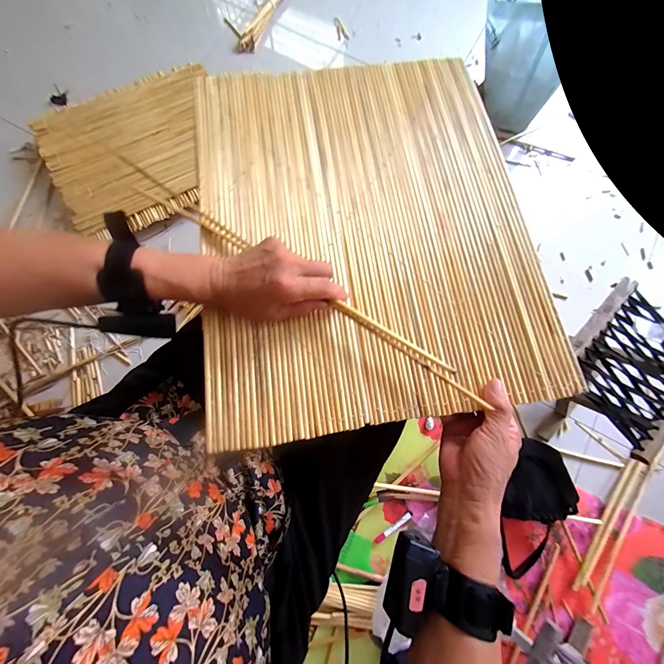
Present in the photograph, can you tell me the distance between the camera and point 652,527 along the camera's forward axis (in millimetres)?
706

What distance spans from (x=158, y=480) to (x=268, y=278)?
19.1 cm

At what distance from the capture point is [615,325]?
562 mm

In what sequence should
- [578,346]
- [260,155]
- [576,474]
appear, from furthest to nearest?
[576,474] → [578,346] → [260,155]

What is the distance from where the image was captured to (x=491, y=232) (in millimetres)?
372

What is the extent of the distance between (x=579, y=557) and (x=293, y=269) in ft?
3.15

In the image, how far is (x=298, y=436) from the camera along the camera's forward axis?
0.30 m

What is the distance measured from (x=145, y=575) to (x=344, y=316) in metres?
0.26

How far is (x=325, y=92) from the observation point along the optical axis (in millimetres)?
429

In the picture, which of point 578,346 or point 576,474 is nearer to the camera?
point 578,346

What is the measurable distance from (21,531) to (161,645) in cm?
9.7

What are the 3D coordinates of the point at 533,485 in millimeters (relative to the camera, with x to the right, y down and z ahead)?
(452, 344, 640)

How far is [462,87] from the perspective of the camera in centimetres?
43.5

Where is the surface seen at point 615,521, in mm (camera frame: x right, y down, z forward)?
(698, 466, 703)

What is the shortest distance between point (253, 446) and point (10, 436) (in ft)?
0.59

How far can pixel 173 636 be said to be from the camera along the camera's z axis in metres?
0.16

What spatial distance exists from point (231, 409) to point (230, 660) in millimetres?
189

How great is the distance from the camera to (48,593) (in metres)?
0.13

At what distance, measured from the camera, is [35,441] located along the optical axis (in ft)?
0.62

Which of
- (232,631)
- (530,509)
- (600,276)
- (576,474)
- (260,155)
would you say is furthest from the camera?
(600,276)

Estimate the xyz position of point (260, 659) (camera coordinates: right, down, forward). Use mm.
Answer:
(-49, 223, 195)

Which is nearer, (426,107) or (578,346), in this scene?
(426,107)

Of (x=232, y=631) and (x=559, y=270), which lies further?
(x=559, y=270)
